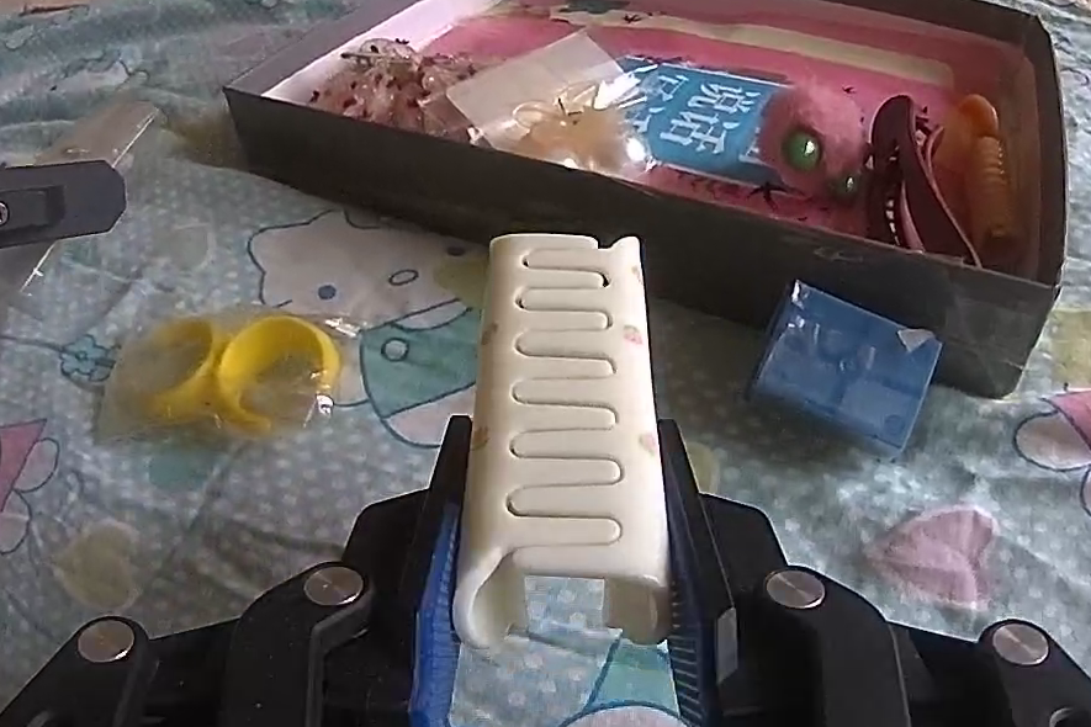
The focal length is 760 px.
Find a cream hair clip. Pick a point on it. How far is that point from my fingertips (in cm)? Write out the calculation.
Where the fingertips would meet: at (566, 464), depth ≈ 12.9 cm
Cream hair clip: at (561, 409), depth ≈ 10.5 cm
Forward = object depth - fingertip depth = 10.5 - 12.9 = -2.4 cm
Right of the fingertips ≈ -0.1 cm
Down from the fingertips ≈ -1.5 cm
Distance = √(forward² + right² + down²) = √((-2.4)² + (-0.1)² + (-1.5)²) = 2.8 cm
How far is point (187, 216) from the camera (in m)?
0.27
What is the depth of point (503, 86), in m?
0.29
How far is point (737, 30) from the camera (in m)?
0.38
